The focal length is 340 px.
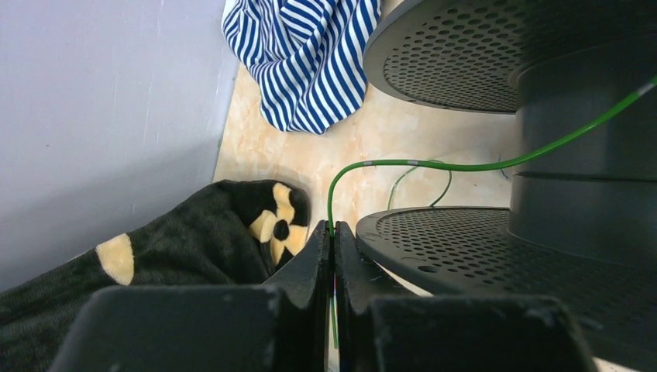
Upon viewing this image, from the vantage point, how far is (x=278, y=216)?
390 millimetres

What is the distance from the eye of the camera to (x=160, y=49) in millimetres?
399

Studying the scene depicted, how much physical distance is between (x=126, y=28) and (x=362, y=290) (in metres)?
0.423

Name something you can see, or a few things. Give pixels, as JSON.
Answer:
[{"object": "cable", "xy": [411, 164]}]

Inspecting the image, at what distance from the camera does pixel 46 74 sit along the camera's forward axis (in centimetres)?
34.1

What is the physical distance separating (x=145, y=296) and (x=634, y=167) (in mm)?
132

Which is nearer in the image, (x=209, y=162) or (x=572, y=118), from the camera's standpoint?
(x=572, y=118)

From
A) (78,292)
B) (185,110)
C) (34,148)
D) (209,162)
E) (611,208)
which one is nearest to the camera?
(611,208)

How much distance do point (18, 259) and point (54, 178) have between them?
0.117 m

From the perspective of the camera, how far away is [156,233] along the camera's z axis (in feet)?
1.242

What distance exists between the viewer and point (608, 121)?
0.104 metres

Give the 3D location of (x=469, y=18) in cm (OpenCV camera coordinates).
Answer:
(3.6, -4.4, 8.7)

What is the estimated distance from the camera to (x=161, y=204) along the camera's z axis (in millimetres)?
508

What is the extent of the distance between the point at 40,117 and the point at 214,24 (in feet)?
0.723

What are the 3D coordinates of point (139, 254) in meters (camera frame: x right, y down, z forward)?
(-0.212, 0.075, 0.363)

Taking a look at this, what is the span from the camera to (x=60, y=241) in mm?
435

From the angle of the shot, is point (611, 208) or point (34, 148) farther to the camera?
point (34, 148)

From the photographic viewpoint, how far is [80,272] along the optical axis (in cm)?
34.5
